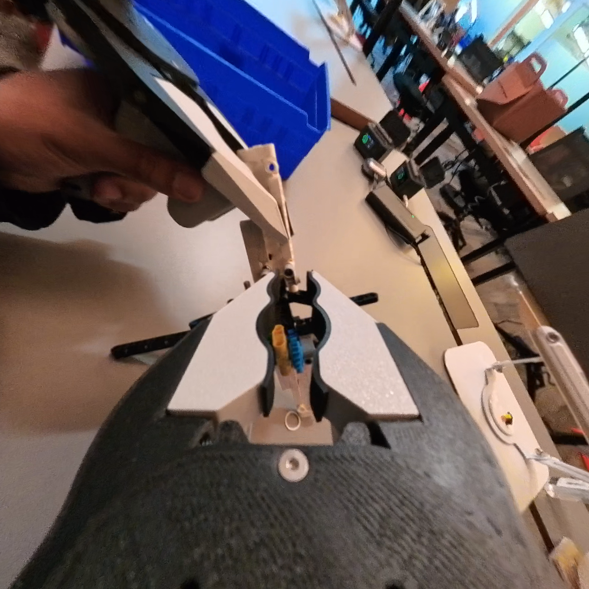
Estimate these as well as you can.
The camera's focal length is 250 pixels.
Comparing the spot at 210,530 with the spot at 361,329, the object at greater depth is the spot at 361,329.
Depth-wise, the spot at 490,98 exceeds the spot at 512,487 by 1.251 m.
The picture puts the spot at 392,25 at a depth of 2.086 m.
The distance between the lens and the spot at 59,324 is 0.187 m.
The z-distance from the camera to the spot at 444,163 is 1.672 m.
